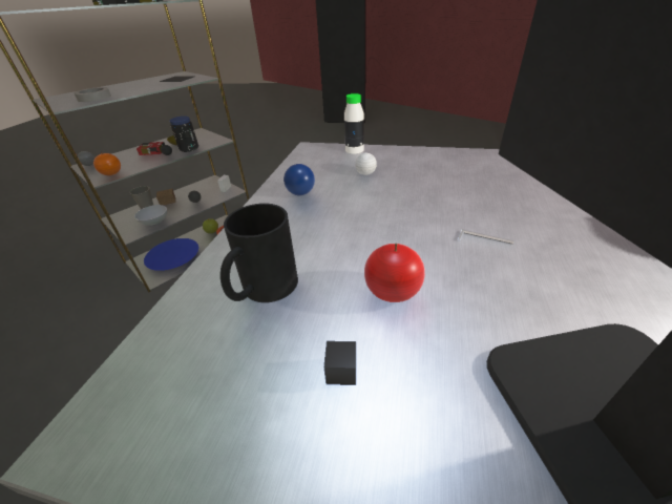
How far off is the ball near (365, 164) from whoever took this picture? Answer: 25.3 inches.
Guess how far the bottle near (354, 124) is from the lens. Answer: It's about 28.6 inches away.
Point (604, 316) vs the block near (340, 362): is the first one nearer the camera? Answer: no
Could you estimate how far the mug near (259, 254) is from the camera? Answer: The camera is 14.3 inches from the mug near (259, 254).
